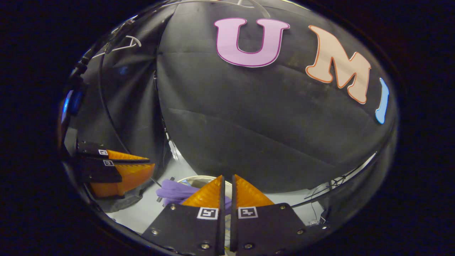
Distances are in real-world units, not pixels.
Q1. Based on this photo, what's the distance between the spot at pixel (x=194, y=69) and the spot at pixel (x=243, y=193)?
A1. 53.7cm

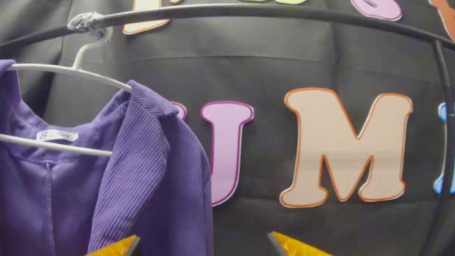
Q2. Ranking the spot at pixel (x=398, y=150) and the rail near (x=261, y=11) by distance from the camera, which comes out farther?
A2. the spot at pixel (x=398, y=150)

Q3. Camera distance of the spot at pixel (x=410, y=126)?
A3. 51.5cm

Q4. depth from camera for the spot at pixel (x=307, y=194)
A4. 53.4cm

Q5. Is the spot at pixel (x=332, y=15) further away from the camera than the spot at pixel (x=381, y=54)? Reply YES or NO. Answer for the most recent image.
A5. NO

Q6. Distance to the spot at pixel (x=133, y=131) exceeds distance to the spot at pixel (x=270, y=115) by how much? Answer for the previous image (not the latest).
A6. 6.8cm

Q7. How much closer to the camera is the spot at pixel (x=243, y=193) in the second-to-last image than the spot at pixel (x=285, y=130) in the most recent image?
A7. 46.2cm

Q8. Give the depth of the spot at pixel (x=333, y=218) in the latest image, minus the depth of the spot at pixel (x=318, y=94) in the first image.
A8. 21.5cm

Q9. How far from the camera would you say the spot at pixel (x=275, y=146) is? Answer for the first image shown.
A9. 52.5cm

